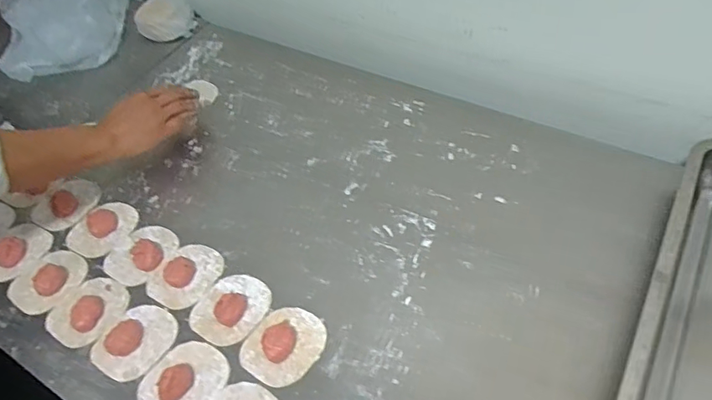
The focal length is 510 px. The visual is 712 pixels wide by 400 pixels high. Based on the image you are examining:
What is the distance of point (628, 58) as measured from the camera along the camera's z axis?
649 millimetres

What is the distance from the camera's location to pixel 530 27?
690 mm

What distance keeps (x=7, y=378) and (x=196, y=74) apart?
58.1 cm

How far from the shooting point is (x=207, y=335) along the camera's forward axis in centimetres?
56.7

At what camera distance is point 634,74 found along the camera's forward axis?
651mm

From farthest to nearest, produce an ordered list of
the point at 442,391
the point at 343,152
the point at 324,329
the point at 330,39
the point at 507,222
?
the point at 330,39
the point at 343,152
the point at 507,222
the point at 324,329
the point at 442,391

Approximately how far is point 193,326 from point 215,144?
0.290m

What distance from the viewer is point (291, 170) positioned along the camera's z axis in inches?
28.04

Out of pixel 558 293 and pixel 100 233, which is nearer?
pixel 558 293

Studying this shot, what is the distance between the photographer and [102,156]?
675mm

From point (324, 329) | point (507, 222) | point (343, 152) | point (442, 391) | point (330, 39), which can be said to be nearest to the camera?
point (442, 391)

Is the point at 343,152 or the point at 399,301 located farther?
the point at 343,152

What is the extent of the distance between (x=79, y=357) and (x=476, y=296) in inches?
17.54

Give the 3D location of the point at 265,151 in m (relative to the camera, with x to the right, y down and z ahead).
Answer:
(-0.131, -0.069, 0.739)

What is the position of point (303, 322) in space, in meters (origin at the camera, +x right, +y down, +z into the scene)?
(-0.058, 0.136, 0.568)

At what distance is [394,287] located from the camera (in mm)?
584

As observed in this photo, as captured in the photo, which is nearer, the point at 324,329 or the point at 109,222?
the point at 324,329

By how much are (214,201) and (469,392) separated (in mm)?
399

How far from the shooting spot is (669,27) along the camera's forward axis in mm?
622

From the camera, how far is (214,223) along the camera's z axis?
0.668 meters

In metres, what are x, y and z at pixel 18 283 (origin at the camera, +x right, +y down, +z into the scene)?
(-0.413, 0.102, 0.629)

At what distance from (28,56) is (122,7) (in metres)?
0.180

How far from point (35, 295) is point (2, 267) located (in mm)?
69
